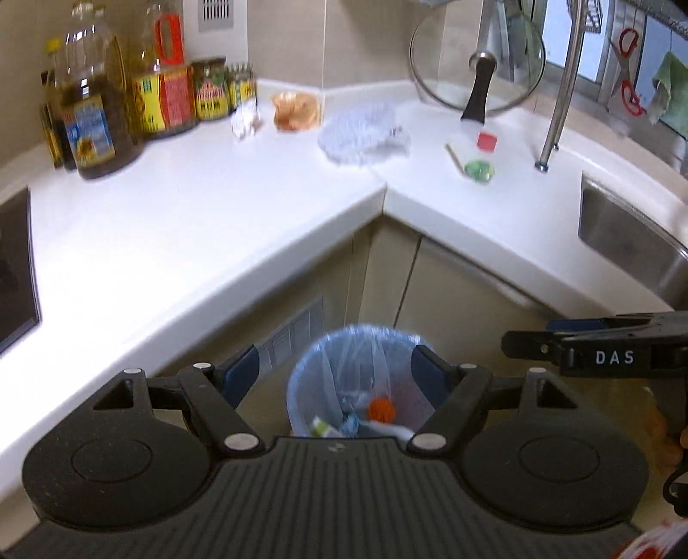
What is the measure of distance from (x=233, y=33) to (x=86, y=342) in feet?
2.05

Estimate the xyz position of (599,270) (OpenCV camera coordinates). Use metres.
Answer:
(0.307, -0.004, 0.280)

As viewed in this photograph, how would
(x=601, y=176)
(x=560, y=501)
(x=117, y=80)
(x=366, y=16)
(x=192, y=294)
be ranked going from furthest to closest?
(x=601, y=176) → (x=366, y=16) → (x=117, y=80) → (x=192, y=294) → (x=560, y=501)

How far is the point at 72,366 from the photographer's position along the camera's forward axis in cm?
16.8

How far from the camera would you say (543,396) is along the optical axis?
0.08 meters

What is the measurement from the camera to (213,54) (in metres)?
0.50

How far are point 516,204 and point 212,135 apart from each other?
1.556ft

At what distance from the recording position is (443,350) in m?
0.46

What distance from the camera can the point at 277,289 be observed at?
1.077ft

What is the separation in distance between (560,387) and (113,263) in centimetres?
32.6

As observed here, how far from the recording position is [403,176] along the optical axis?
380mm

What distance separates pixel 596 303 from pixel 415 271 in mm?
243

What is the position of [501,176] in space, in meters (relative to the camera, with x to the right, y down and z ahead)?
(0.246, -0.144, 0.416)

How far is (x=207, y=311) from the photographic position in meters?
0.23

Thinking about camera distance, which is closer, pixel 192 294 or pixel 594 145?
pixel 192 294

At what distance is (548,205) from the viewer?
374 millimetres

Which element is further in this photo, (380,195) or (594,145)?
(594,145)

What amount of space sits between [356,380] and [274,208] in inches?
14.27

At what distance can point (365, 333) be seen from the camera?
1.633 ft

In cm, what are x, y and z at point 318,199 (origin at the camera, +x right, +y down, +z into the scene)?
(-1.7, -7.7, 32.9)

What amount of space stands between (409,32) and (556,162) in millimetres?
429

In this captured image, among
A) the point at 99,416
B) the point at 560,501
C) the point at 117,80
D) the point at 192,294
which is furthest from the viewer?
the point at 117,80

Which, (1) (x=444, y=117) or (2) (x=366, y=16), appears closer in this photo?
(2) (x=366, y=16)
